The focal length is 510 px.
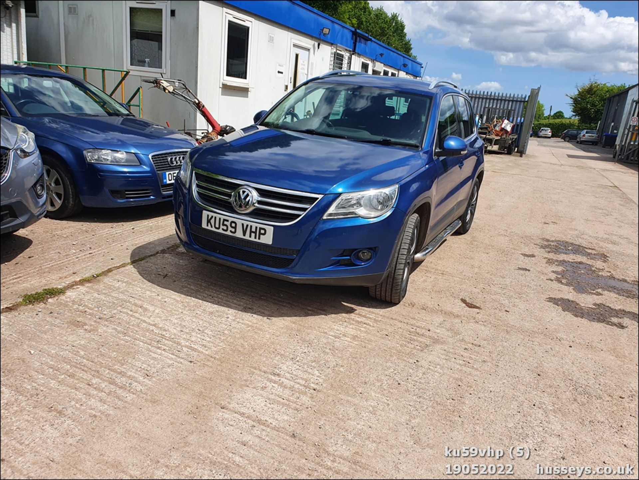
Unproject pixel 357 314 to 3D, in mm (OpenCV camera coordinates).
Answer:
(288, 562, 3857)

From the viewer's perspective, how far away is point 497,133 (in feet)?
68.7

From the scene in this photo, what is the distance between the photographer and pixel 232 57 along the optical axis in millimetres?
10938

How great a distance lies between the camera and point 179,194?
390 centimetres

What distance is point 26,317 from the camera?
3170 millimetres

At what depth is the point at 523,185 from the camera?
39.5ft

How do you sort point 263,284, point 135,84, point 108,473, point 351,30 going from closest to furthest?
point 108,473, point 263,284, point 135,84, point 351,30

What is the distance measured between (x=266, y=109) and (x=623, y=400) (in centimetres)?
1225

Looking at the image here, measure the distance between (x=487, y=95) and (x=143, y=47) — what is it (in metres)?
20.6

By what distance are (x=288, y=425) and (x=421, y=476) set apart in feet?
2.25

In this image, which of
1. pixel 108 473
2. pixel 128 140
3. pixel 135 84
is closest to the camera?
pixel 108 473

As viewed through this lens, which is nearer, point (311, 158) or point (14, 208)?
point (14, 208)

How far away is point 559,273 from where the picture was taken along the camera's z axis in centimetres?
513

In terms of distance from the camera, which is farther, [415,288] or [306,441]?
[415,288]

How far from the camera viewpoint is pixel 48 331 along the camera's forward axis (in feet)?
10.0

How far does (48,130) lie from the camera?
525 centimetres

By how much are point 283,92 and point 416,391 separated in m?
11.6

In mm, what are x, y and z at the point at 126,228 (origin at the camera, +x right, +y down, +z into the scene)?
(-2048, -120, 5422)

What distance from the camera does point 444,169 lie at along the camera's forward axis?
454cm

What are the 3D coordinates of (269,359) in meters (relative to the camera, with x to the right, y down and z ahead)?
(-0.31, 0.73, 3.11)

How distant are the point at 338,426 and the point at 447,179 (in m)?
2.82

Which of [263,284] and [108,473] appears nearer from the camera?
[108,473]

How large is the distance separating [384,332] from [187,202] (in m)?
1.73
